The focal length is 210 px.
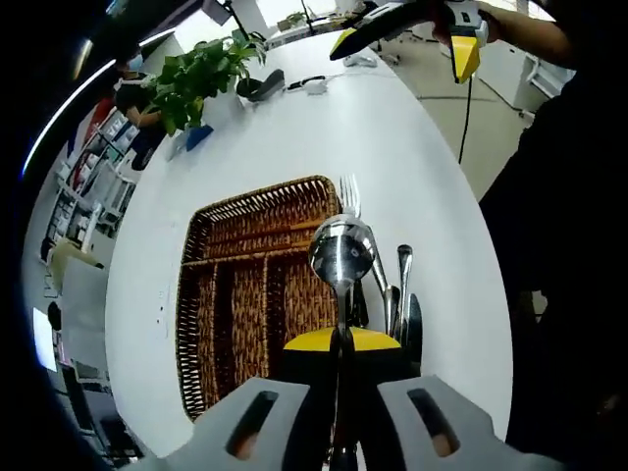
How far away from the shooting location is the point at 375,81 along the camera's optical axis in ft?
1.388

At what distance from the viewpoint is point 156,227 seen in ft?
1.363

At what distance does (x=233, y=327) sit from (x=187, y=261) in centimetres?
13.2

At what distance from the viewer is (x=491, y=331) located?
0.578ft

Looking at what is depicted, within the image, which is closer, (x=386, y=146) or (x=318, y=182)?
(x=318, y=182)

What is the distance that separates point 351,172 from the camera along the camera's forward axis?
30.9 cm

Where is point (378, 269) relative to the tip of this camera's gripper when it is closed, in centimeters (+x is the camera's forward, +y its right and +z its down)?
(11.5, 5.5, -1.8)

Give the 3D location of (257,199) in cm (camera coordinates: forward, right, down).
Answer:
(28.5, -11.1, -6.2)

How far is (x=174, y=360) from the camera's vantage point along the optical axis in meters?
0.254

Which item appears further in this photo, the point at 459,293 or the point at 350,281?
the point at 459,293

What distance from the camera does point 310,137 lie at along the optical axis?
368 mm

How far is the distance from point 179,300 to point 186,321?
35mm

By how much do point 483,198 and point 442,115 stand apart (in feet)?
4.837

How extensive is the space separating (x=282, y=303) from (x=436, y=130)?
38.6 cm

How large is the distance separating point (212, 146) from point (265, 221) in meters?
0.388

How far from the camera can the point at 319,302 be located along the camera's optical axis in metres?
0.239

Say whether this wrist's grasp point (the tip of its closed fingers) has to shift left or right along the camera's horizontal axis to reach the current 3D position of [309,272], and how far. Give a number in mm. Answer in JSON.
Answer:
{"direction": "left", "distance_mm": 27}

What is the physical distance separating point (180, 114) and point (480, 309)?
75.1cm

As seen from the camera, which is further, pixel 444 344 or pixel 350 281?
pixel 444 344

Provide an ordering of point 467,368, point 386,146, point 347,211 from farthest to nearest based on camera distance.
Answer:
1. point 386,146
2. point 347,211
3. point 467,368

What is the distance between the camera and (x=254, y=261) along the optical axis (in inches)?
9.57

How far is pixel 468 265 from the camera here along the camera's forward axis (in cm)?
21.5

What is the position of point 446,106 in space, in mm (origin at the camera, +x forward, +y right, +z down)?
(1291, 964, -1153)

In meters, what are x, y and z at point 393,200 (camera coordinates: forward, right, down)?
(0.272, 0.083, -0.057)

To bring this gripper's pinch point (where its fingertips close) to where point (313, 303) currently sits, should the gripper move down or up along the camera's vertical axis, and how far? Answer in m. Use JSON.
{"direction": "down", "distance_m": 0.023}

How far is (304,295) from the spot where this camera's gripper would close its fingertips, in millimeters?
127

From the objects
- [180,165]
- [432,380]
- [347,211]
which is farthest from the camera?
[180,165]
